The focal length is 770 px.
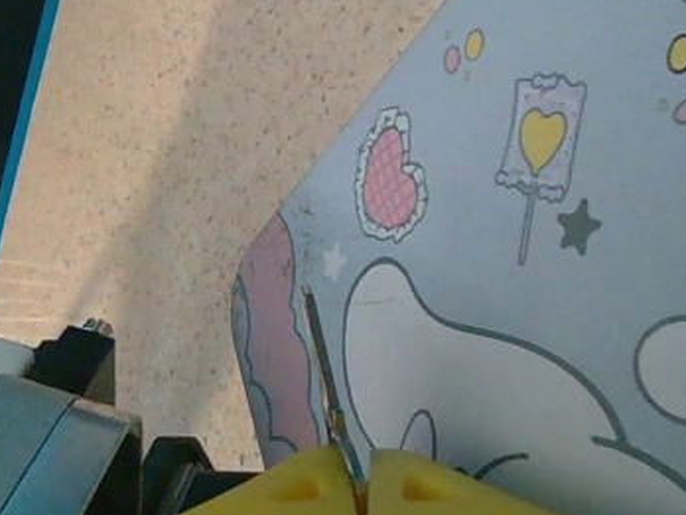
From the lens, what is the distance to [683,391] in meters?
0.082

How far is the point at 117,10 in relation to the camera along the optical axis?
0.439 metres

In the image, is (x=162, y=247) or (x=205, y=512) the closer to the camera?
(x=205, y=512)

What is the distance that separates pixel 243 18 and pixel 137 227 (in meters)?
0.121

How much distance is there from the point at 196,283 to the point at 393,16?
0.471ft

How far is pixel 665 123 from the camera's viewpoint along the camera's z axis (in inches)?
3.46

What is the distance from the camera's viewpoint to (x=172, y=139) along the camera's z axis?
359mm

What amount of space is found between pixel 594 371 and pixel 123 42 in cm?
39.2

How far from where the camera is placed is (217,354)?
0.303 metres

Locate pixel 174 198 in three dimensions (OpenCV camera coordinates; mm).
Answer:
(-76, -27, 350)

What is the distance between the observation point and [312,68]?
0.888ft

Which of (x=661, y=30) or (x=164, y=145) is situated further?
(x=164, y=145)

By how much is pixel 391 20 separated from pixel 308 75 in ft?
0.147

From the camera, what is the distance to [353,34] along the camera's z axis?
0.253 metres

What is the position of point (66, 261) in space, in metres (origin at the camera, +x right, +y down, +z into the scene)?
(-0.165, 0.002, 0.461)

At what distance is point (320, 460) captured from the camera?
8.8cm

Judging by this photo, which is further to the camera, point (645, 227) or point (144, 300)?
point (144, 300)
